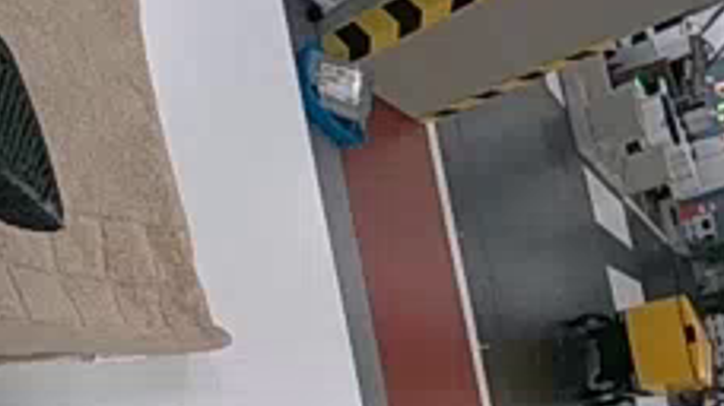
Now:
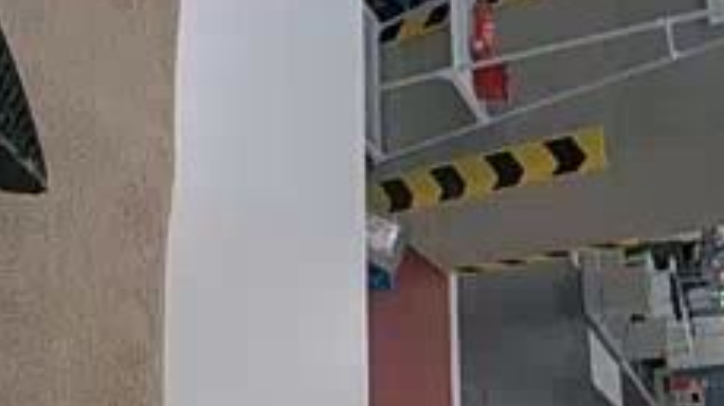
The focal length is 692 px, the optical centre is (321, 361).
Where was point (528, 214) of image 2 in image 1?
[494, 28]
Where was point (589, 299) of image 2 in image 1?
[579, 135]
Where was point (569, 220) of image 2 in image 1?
[537, 33]
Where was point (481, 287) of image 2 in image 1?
[462, 132]
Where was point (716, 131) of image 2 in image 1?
out of view
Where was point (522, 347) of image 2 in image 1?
[516, 191]
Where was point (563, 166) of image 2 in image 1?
out of view
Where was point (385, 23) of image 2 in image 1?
out of view
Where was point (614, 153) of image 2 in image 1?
out of view
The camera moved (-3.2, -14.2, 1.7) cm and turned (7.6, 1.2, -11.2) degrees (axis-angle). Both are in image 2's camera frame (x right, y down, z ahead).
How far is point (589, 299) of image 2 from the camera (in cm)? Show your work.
Same point in image 1: (579, 135)
Lens distortion: small
Without the rotation = (579, 135) rotated by (-7.6, -1.2, 11.2) degrees = (584, 284)
Parallax in y = 284 - 299 = -15 px
Pixels from centre = 284 - 361 = -77 px
Depth = (focal length * move down - pixels from centre * move ahead) / parallax = (692 * (-14.2) - (-77) * 1.7) / (-15) = (-9826.4 - (-130.9)) / (-15) = -9695.5 / (-15) = 646.4 cm
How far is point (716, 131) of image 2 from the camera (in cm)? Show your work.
Same point in image 1: out of view, so can't triangulate
Depth: about 192.6 cm
